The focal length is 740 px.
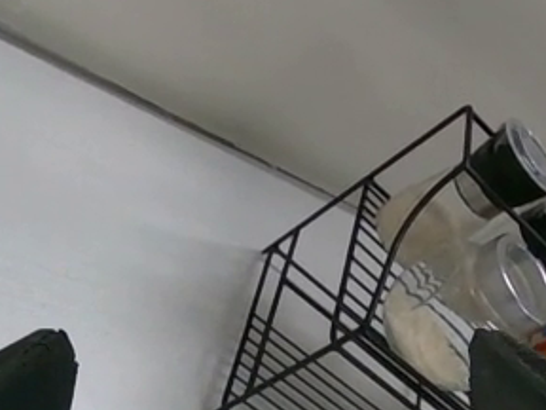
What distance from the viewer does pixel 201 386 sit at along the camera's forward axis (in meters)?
0.570

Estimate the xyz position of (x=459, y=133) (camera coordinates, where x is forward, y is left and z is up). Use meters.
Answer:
(0.807, -0.203, 0.076)

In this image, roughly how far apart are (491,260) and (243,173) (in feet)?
1.077

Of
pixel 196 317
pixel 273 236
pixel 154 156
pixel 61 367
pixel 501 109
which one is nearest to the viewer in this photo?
pixel 61 367

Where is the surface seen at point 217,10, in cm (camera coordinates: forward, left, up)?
(65.8, 4.8, 16.6)

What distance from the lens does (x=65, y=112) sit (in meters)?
0.626

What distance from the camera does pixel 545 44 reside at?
28.33 inches

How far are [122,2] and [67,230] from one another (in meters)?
0.208

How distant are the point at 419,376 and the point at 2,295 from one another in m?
0.290

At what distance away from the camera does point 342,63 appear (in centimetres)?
71.9

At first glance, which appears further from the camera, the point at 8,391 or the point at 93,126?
the point at 93,126

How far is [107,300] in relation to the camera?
553 millimetres

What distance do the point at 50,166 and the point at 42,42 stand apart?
131 millimetres

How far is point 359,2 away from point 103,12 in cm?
22.1

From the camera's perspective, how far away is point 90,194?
59.7 centimetres

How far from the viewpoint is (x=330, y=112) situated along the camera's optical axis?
2.520ft

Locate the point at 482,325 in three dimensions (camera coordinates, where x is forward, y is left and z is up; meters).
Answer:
(0.479, -0.138, -0.079)

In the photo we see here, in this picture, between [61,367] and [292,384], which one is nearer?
[61,367]

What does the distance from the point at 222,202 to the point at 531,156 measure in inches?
11.62

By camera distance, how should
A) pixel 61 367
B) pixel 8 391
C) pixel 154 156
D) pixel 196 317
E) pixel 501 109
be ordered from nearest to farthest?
pixel 8 391
pixel 61 367
pixel 196 317
pixel 154 156
pixel 501 109

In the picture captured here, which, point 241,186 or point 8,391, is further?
point 241,186

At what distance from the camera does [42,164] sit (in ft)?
1.910

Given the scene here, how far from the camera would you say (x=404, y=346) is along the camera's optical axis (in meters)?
0.501
